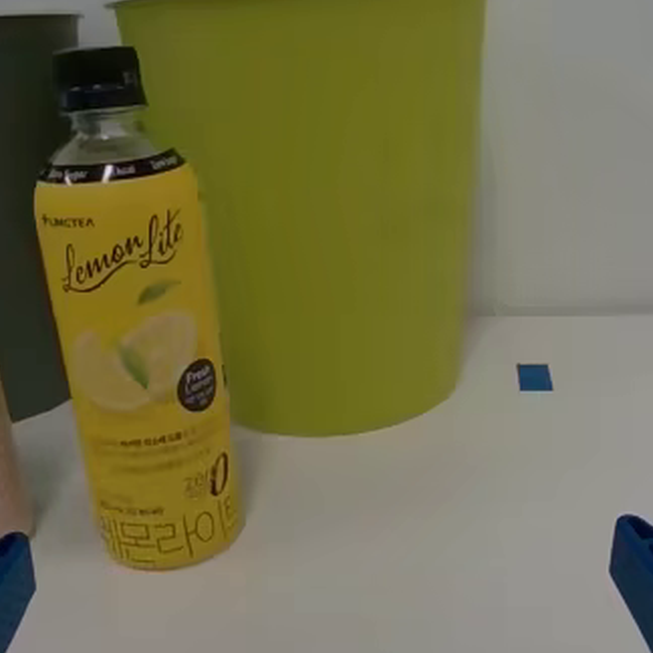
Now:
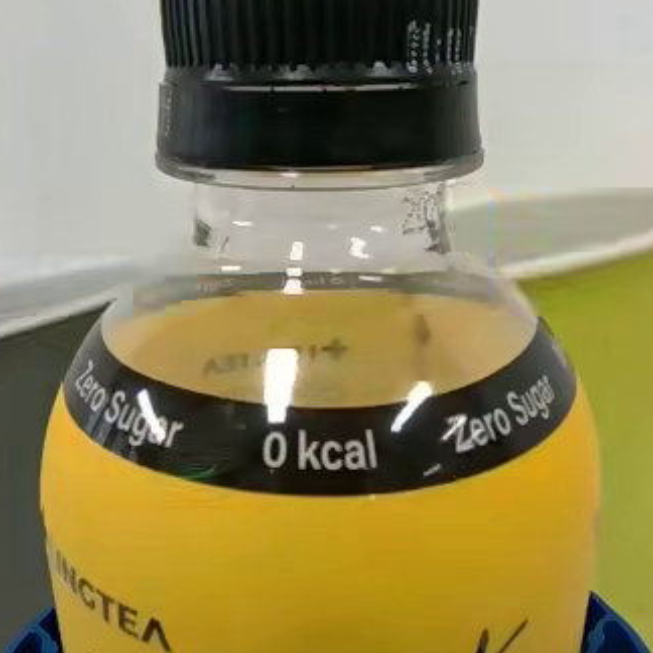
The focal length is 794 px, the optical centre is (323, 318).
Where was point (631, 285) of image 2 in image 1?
[400, 0]
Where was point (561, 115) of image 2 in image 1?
out of view
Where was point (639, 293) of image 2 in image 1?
[405, 7]
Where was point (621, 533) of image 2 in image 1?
[390, 182]
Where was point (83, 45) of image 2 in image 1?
out of view
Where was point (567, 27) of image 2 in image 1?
out of view
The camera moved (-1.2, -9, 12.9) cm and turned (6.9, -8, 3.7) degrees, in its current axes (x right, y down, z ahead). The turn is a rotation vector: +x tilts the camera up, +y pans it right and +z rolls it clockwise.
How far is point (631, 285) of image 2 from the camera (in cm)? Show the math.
Match in image 1: (400, 0)
Lens distortion: small
Without the rotation = (400, 0) rotated by (-6.9, 8, -3.7) degrees = (491, 93)
Shift in y = 93 - 285 = -192 px
Pixels from centre = 93 - 318 = -225 px
Depth = (focal length * move down - pixels from centre * move ahead) / shift = (794 * (-9) - (-225) * 12.9) / (-192) = (-7146 - (-2902.5)) / (-192) = -4243.5 / (-192) = 22.1 cm
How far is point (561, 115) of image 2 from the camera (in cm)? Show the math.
Match in image 1: out of view, so can't triangulate
Depth by eye ≈ 38.0 cm
